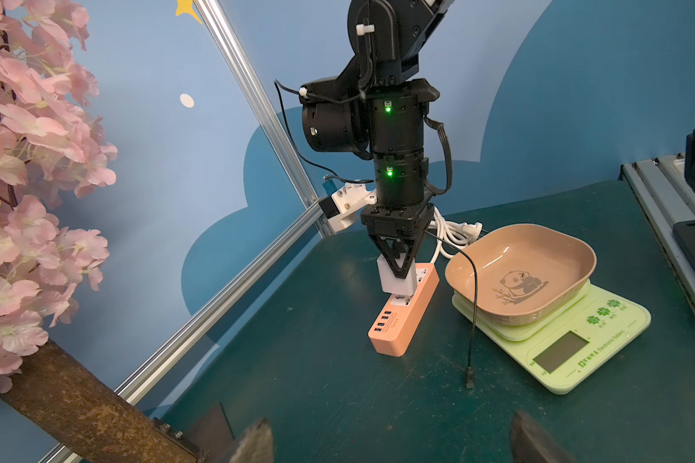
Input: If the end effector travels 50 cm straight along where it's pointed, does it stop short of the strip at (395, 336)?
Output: No
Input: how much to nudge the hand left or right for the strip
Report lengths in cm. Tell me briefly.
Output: My estimate is 0.8 cm to the right.
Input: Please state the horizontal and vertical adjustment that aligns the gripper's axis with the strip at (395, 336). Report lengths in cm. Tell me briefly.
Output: It's 0.8 cm to the right and 16.0 cm down.
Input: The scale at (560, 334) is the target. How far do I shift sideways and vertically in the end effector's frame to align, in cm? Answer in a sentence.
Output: Move the gripper 17.9 cm to the right and 11.3 cm down.
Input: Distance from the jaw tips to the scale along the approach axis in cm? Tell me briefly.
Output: 16.8 cm forward.
